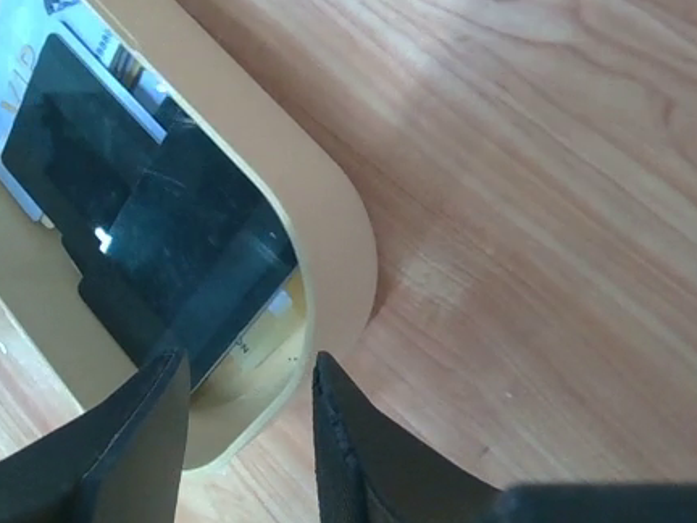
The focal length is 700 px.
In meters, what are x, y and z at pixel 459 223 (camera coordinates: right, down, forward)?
(0.027, -0.010, 0.180)

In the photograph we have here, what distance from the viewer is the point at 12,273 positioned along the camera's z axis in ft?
0.71

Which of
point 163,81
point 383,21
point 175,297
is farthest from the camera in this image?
point 175,297

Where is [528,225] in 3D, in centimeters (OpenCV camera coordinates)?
(4.2, -0.9, 17.2)

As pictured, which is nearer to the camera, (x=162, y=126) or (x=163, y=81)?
(x=163, y=81)

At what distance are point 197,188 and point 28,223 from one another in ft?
0.27

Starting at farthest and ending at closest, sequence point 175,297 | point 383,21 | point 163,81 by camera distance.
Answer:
point 175,297, point 383,21, point 163,81

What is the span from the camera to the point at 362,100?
7.26 inches

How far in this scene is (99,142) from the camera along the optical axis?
0.681 feet

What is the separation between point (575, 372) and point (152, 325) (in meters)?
0.12

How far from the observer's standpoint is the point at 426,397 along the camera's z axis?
0.20 m

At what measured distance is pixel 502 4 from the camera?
0.16m

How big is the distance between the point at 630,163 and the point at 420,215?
50mm

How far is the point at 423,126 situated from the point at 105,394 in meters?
0.12

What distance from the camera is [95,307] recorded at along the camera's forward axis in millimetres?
224

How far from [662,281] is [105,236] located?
15.7 centimetres

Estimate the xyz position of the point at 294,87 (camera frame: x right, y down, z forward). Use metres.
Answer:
(-0.015, -0.048, 0.193)

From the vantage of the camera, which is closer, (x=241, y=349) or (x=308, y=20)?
(x=308, y=20)

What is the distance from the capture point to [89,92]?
20.5cm

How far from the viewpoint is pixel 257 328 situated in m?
0.21

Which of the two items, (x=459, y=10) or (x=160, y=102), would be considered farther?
(x=160, y=102)

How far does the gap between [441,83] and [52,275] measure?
0.465ft

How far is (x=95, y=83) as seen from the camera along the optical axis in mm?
203
